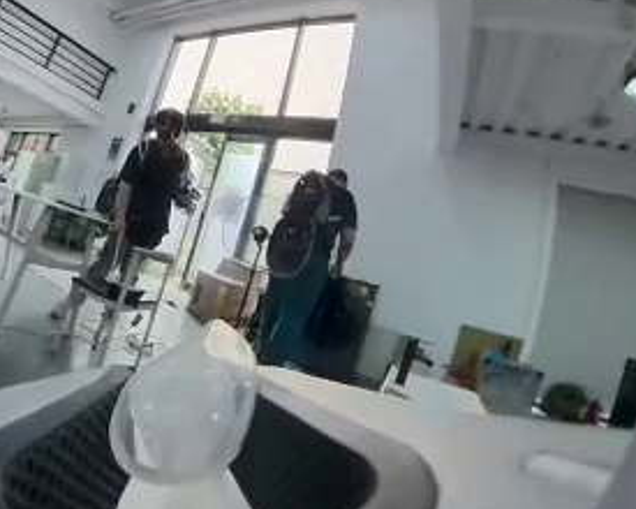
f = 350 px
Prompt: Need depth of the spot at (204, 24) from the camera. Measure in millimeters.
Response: 5149

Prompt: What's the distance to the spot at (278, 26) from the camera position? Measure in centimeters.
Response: 495

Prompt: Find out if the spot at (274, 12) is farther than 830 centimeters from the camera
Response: no

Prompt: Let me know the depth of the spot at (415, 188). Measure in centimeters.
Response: 393

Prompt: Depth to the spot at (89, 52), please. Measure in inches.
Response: 186

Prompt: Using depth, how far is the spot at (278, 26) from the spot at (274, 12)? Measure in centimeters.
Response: 25

